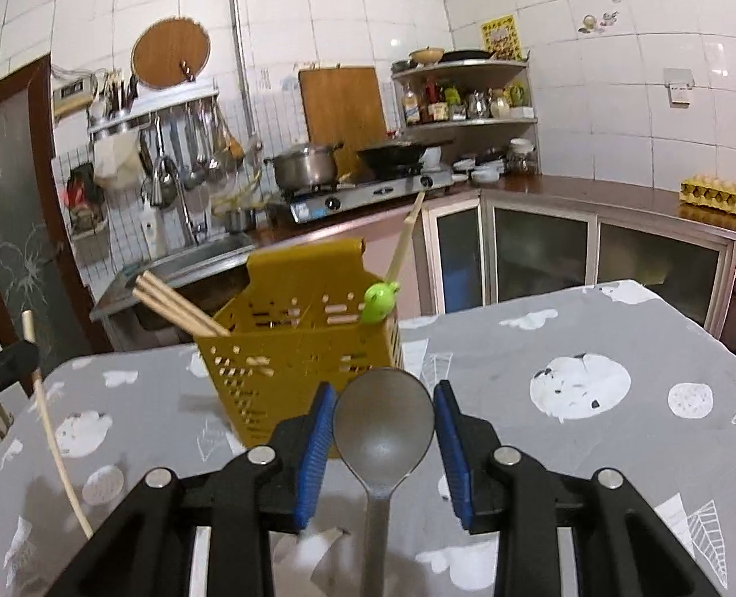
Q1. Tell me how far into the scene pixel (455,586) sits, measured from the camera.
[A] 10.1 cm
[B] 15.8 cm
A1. [B]

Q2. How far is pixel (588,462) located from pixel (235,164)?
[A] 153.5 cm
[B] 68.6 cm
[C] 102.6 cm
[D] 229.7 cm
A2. [A]

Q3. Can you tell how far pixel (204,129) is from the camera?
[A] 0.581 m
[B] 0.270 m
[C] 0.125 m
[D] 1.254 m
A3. [D]

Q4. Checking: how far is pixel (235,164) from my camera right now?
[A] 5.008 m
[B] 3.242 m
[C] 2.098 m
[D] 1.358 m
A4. [D]

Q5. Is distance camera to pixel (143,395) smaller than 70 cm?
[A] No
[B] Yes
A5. [B]

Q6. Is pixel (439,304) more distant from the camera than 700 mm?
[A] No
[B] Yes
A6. [B]

